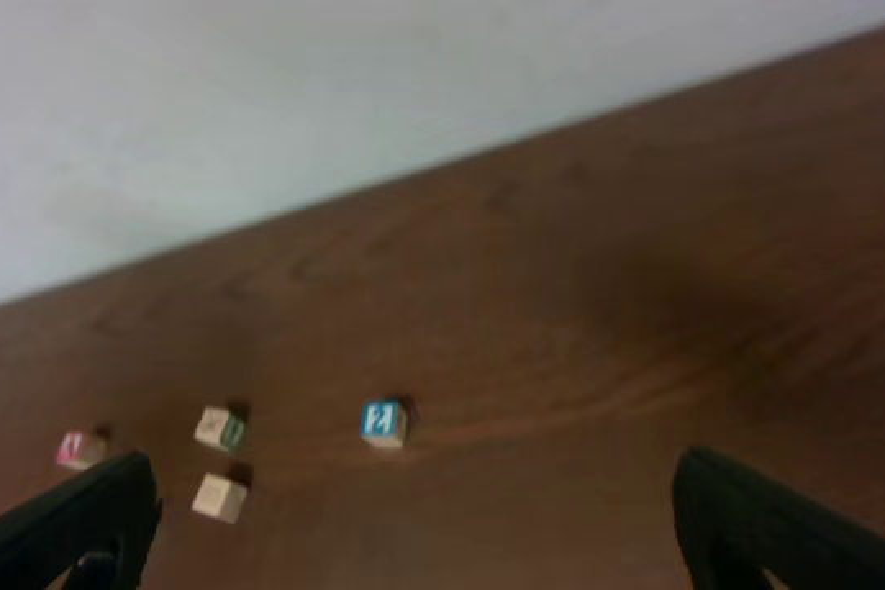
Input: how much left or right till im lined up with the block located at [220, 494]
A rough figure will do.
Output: left: 16 centimetres
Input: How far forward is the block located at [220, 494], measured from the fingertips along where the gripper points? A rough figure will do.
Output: 28 centimetres
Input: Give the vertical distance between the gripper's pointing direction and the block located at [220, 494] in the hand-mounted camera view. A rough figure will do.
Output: down: 28 centimetres
